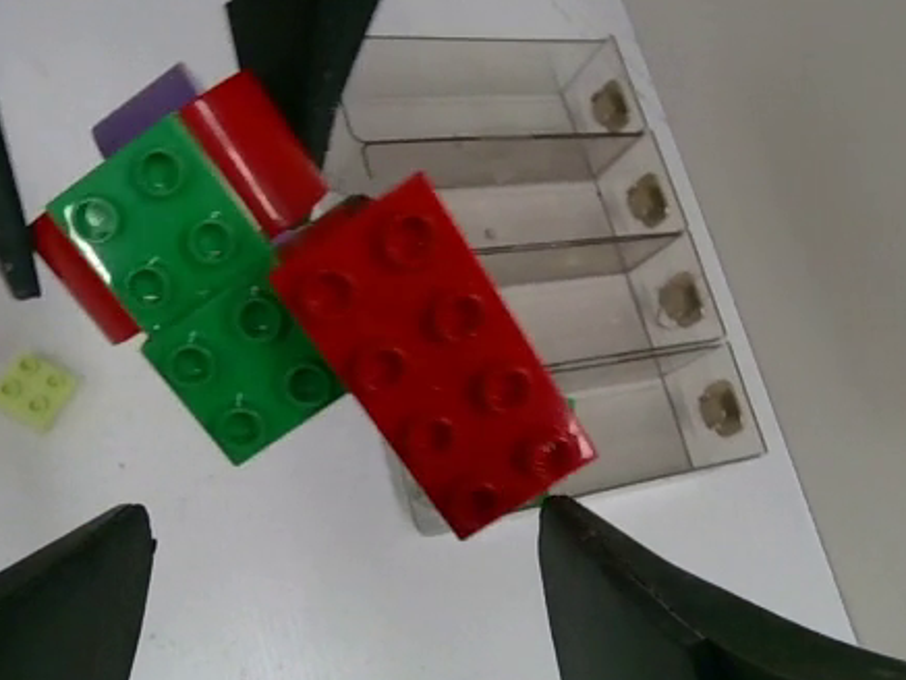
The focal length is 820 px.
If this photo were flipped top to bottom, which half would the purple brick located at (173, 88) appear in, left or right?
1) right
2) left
2
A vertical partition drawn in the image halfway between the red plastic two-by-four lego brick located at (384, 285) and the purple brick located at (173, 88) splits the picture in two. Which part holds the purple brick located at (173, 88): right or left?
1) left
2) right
1
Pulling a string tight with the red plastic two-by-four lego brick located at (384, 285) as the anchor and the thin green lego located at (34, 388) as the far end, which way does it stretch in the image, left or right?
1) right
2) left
2
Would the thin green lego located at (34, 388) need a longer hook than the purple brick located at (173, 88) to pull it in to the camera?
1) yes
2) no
1
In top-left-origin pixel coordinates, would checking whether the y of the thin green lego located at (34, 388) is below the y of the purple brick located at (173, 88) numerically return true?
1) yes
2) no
2
